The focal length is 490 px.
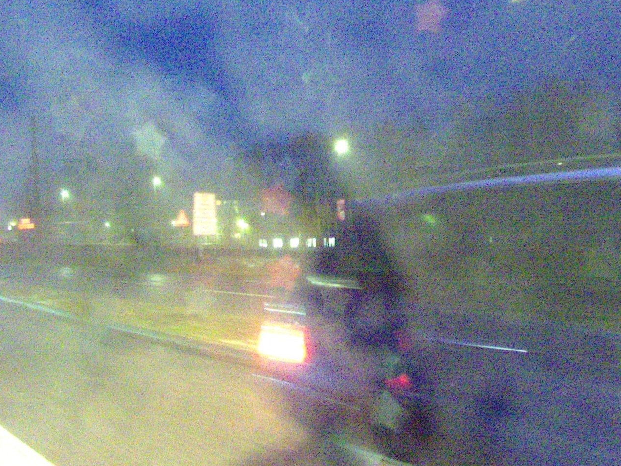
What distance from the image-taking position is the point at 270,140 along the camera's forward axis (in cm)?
6851

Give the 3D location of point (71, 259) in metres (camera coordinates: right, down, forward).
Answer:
(-16.23, 1.73, 33.18)

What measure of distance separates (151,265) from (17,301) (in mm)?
12511

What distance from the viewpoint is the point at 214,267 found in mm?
21696

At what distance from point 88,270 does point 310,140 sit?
3511 cm

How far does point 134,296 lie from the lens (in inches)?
540

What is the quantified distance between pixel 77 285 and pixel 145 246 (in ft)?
111

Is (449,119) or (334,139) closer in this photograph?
(449,119)

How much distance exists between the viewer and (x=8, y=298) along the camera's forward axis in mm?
12706

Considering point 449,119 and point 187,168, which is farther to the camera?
point 187,168

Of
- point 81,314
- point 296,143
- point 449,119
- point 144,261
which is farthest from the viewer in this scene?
point 296,143

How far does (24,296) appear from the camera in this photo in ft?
44.7

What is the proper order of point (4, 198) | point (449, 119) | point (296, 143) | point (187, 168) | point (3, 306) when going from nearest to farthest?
point (449, 119) → point (3, 306) → point (4, 198) → point (187, 168) → point (296, 143)

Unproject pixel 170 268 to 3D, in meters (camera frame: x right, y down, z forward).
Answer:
(-6.58, 1.63, 22.84)

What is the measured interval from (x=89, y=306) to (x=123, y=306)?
84 cm

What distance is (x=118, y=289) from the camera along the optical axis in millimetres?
16357

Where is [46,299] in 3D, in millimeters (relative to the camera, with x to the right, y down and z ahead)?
(-6689, 1641, 12365)

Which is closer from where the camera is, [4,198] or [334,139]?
[4,198]

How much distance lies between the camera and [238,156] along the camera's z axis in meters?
69.1

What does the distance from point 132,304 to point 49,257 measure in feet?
99.3

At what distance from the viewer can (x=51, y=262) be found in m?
32.8

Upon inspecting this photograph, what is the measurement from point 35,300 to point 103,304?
239 cm

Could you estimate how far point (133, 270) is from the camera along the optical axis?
79.4ft
